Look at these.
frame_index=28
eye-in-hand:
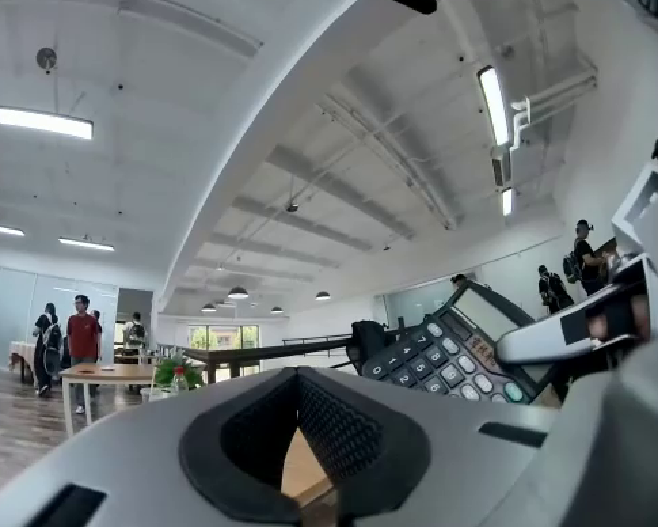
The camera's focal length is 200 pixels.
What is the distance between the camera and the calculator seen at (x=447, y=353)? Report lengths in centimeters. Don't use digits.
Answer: seventeen centimetres
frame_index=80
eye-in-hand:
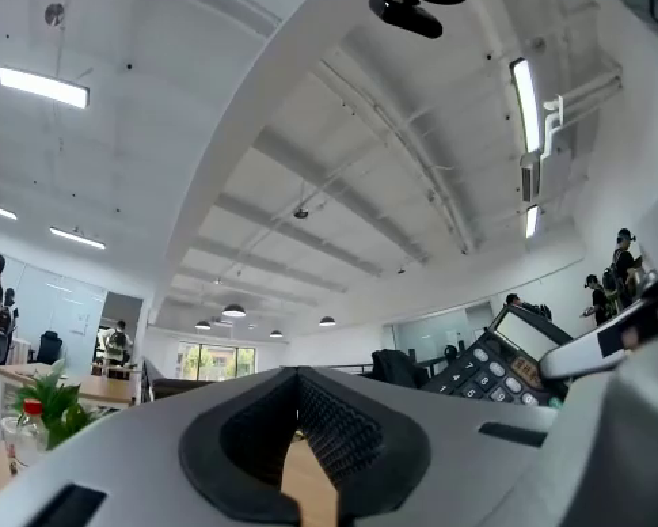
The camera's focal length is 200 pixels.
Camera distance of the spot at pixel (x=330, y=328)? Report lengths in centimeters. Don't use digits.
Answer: six hundred ninety-seven centimetres
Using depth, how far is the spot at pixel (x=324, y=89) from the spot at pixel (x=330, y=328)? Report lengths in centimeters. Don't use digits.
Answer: six hundred fifty-six centimetres
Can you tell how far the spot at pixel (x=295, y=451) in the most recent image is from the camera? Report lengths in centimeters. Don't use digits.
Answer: sixty-three centimetres
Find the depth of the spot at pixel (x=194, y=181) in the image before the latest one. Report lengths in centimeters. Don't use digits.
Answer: three hundred six centimetres
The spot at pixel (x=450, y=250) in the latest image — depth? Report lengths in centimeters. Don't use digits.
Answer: five hundred forty-eight centimetres
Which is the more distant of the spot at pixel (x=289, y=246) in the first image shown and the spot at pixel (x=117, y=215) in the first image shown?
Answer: the spot at pixel (x=289, y=246) in the first image shown
